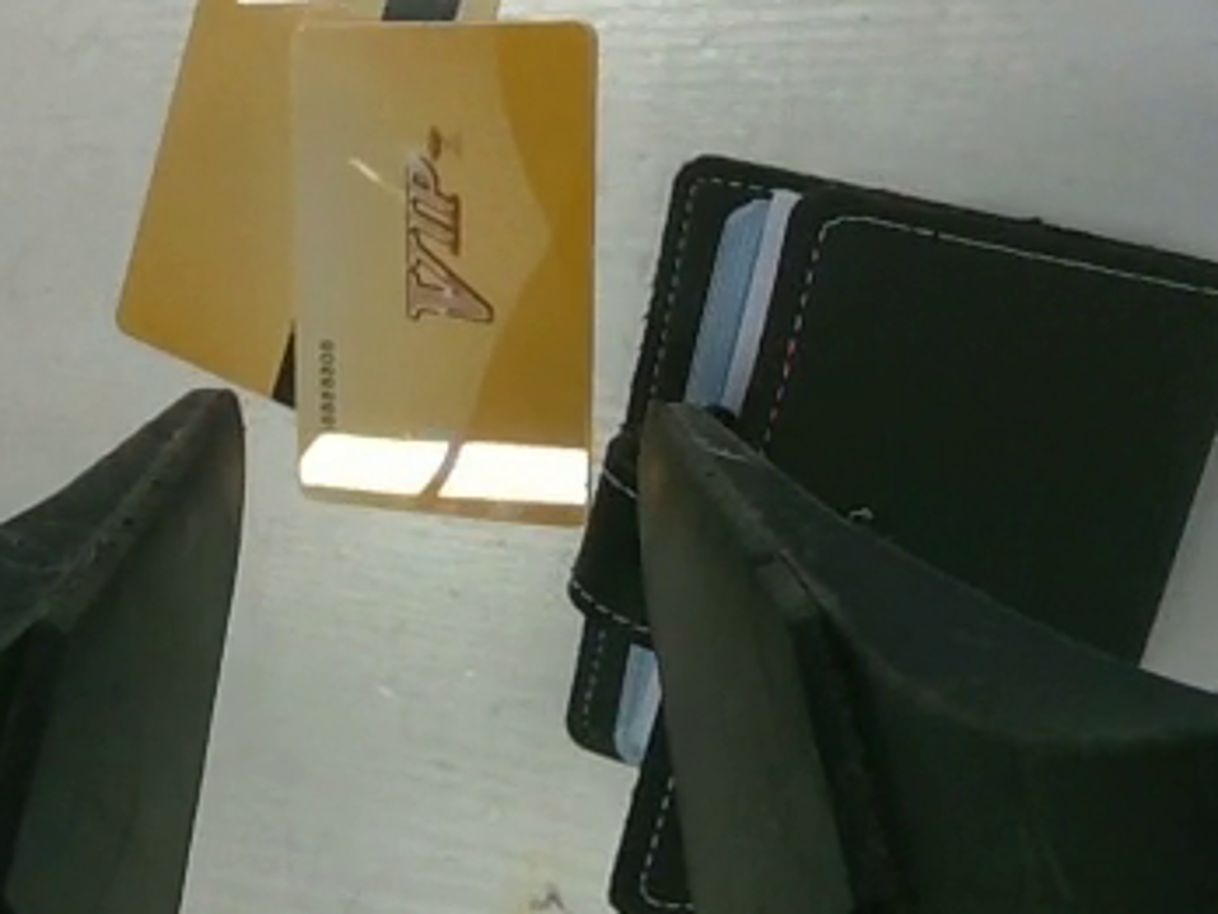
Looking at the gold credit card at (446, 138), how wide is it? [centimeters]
Just about 5.3 cm.
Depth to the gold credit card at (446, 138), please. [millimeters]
That's 233 mm.
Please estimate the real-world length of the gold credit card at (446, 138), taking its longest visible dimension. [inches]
It comes to about 3.3 in.
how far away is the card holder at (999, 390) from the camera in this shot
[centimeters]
Around 17.9 cm.
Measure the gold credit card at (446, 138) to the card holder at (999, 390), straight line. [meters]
Approximately 0.098 m.
